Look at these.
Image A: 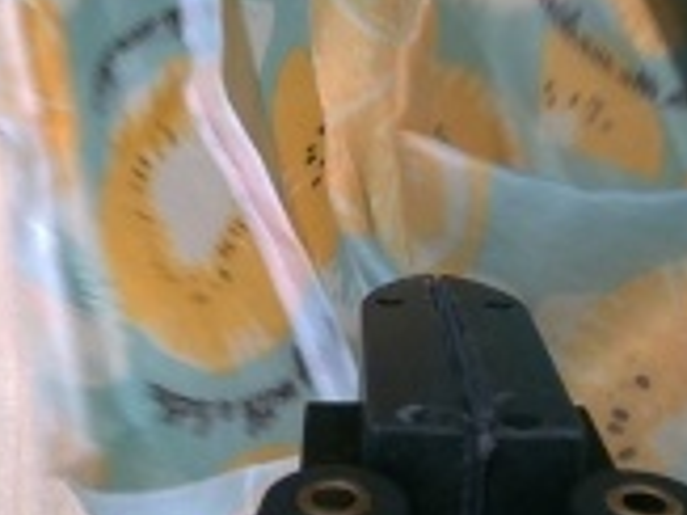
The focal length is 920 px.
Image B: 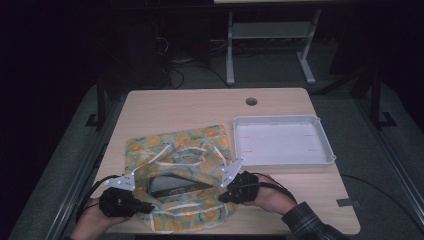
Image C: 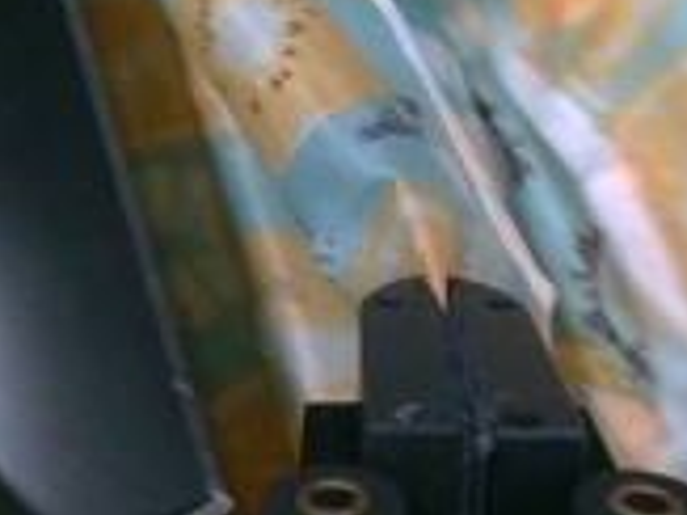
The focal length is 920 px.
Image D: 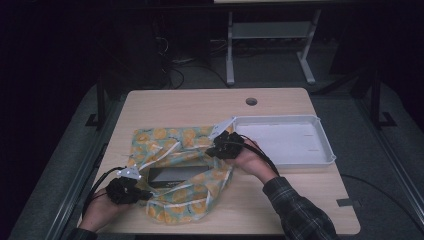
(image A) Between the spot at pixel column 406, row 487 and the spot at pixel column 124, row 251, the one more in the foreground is the spot at pixel column 406, row 487.
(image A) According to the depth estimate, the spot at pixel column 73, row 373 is 5.3 inches from the camera.
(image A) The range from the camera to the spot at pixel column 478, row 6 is 6.4 inches.
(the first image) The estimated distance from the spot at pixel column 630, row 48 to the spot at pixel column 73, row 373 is 4.1 inches.
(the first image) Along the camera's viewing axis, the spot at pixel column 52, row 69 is 6.5 inches out.
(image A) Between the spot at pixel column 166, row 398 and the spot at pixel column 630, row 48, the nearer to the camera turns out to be the spot at pixel column 166, row 398.
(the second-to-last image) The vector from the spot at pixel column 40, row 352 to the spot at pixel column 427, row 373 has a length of 2.9 inches.
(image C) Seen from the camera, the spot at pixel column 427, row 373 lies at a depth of 3.3 inches.
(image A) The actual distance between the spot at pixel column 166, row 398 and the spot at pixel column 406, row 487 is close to 2.4 inches.
